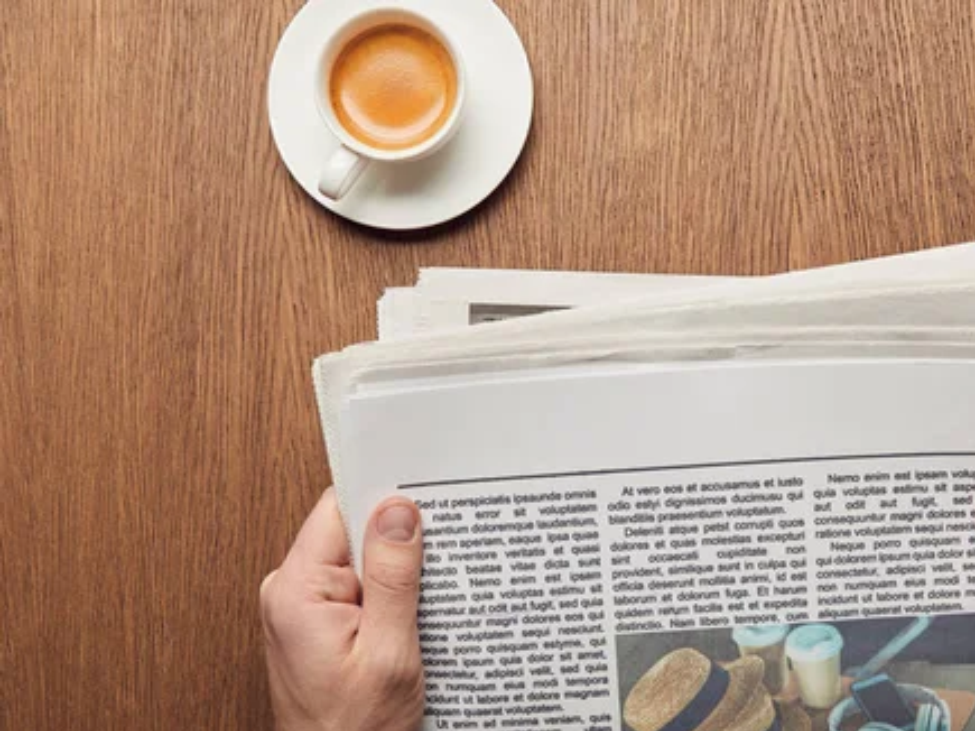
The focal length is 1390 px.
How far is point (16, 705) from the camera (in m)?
0.631
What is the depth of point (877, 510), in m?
0.607
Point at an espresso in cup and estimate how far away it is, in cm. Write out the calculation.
Position in the image: (386, 93)
Opposite edges: (339, 198), (420, 16)
Apparent size = √((420 − 339)² + (198 − 16)²) = 199 px
True size ≈ 8.6 cm
Depth = focal length × true size ÷ apparent size = 1390 × 8.6 ÷ 199 = 60.1 cm
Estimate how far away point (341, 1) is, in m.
0.603
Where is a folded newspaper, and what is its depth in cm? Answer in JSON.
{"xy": [704, 534], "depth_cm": 60.6}
